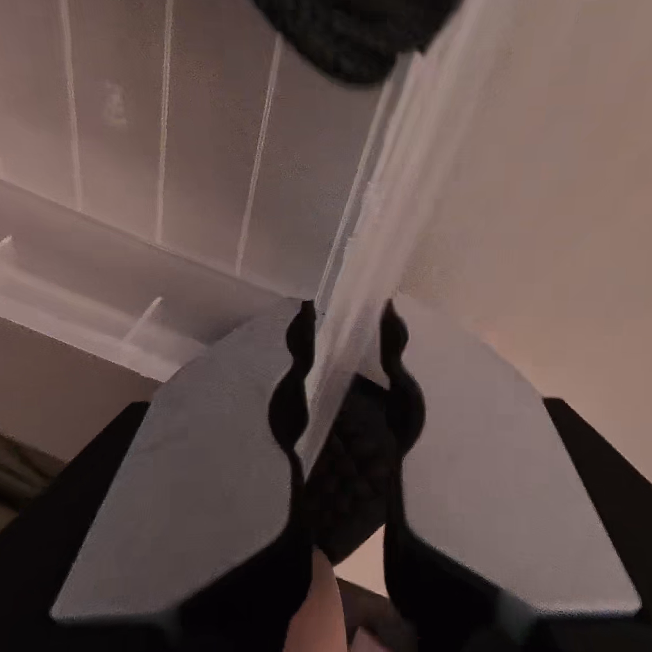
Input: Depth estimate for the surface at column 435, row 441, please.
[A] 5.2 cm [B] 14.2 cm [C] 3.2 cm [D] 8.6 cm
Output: D
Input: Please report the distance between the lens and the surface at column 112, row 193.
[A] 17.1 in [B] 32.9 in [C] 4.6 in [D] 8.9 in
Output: D
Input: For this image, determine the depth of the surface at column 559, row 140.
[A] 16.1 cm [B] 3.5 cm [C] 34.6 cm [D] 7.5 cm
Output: A
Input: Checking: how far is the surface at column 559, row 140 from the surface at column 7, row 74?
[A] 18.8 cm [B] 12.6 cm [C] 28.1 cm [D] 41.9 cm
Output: A
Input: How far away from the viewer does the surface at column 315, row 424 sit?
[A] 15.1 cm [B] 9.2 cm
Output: A
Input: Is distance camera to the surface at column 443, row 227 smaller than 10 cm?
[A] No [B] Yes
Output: A
